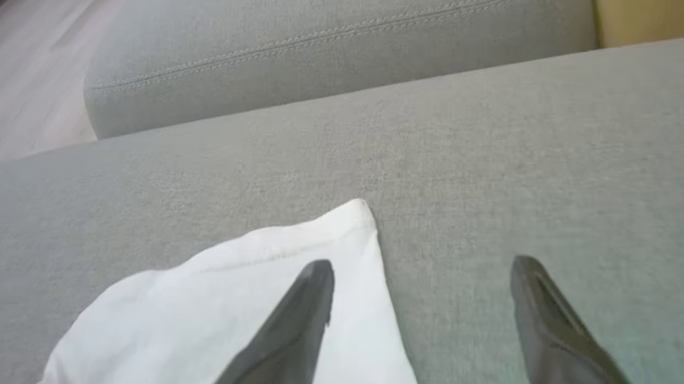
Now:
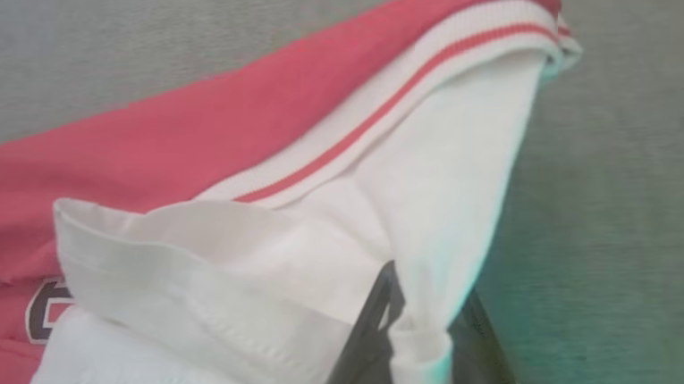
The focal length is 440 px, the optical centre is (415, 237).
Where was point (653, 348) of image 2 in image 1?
out of view
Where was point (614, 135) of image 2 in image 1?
out of view
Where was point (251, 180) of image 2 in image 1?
out of view
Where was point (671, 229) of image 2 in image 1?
out of view
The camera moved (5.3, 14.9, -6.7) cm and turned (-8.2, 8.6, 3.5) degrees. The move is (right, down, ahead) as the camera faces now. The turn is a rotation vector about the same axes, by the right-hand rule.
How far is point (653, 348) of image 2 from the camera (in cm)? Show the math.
In image 1: out of view, so can't triangulate
Depth by eye ≈ 13.8 cm
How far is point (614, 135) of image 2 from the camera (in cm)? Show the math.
In image 1: out of view, so can't triangulate
Depth by eye ≈ 16.6 cm
